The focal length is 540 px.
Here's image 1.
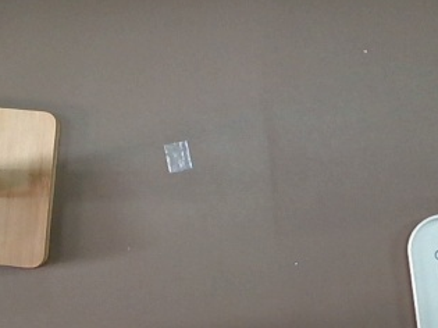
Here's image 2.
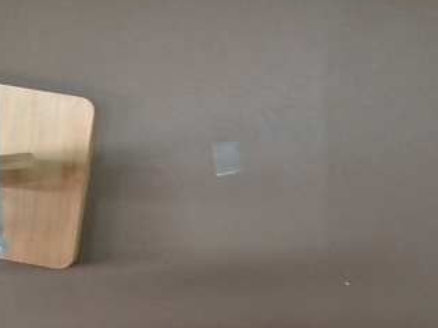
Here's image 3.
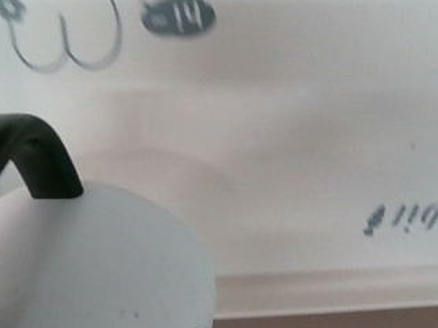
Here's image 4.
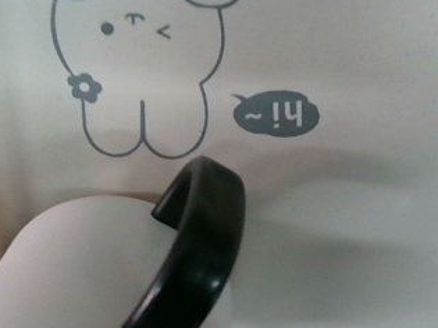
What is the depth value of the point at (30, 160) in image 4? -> 19.0 cm
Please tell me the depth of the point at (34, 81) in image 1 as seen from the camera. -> 57.1 cm
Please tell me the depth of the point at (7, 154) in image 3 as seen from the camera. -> 12.0 cm
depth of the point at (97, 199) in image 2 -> 50.6 cm
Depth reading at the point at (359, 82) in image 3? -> 23.1 cm
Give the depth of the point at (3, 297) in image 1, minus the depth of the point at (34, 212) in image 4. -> 34.7 cm
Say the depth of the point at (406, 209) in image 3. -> 25.7 cm
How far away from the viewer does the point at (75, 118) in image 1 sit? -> 56.5 cm
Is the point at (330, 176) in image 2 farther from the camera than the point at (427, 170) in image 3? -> yes
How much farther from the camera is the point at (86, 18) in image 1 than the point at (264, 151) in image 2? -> 7.6 cm
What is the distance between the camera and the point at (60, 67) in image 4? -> 17.7 cm
